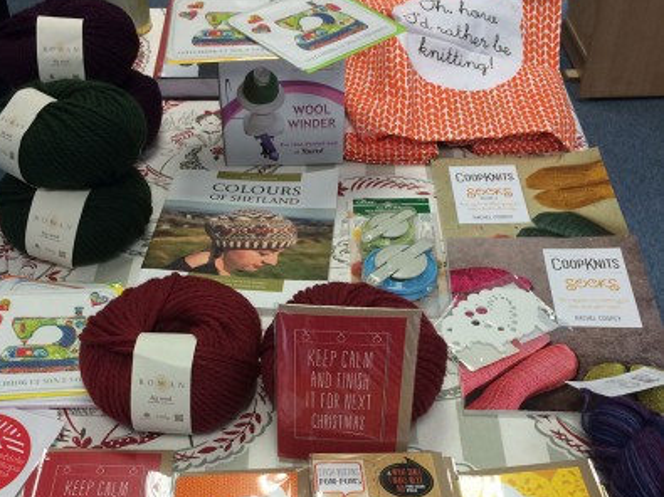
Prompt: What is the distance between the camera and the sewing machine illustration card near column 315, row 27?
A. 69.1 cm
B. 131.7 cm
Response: B

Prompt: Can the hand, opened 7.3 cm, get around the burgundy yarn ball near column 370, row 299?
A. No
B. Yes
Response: A

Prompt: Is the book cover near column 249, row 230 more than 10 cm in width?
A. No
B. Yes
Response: B

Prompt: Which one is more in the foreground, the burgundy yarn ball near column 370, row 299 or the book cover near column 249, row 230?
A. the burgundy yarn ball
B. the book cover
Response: A

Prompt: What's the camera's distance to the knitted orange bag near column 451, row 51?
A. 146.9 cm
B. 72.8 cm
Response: A

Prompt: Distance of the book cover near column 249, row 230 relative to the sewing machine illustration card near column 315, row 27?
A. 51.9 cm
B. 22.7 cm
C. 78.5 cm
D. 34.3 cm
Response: B

